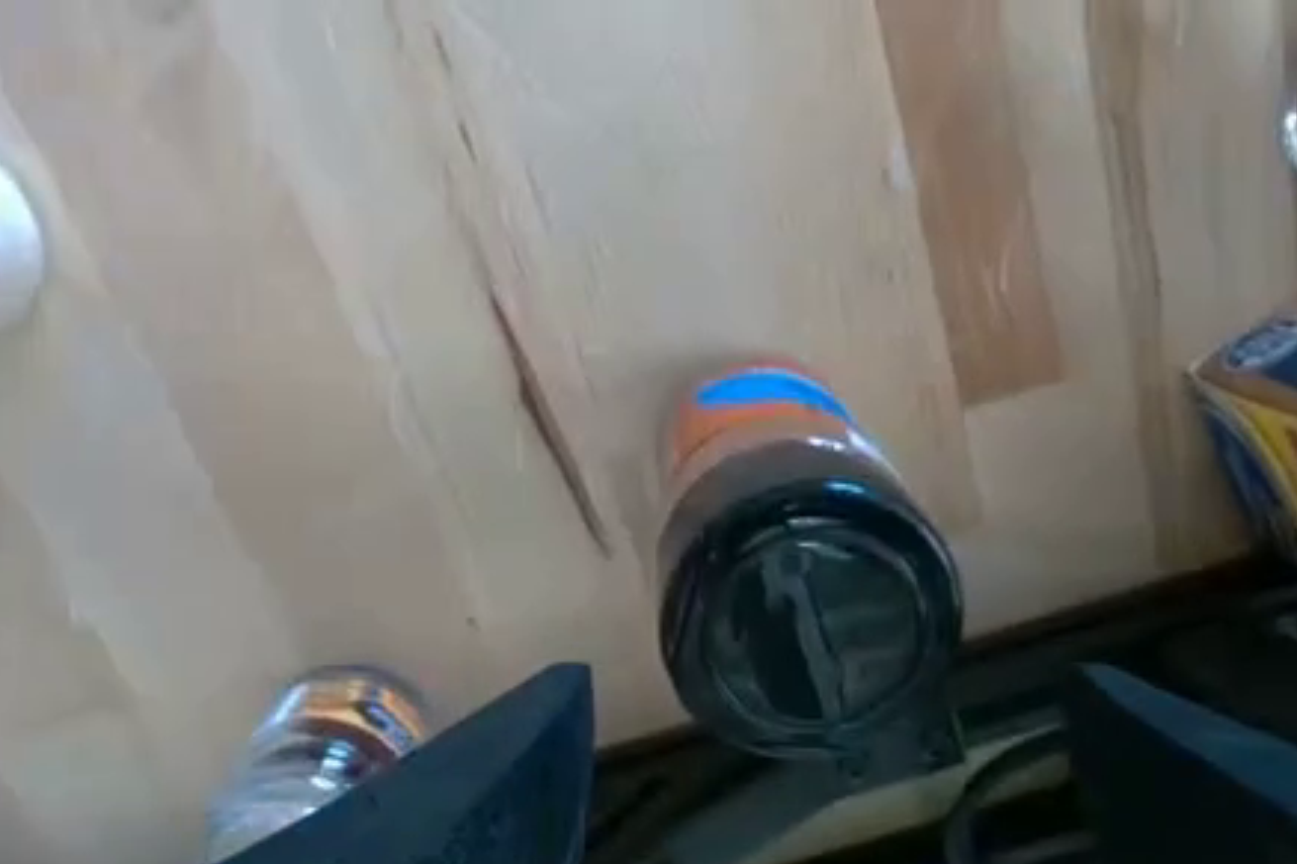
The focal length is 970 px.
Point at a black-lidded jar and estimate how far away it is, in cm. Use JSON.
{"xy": [808, 577], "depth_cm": 13.8}
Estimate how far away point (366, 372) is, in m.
0.22
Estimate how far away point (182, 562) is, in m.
0.24
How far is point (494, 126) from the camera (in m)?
0.21
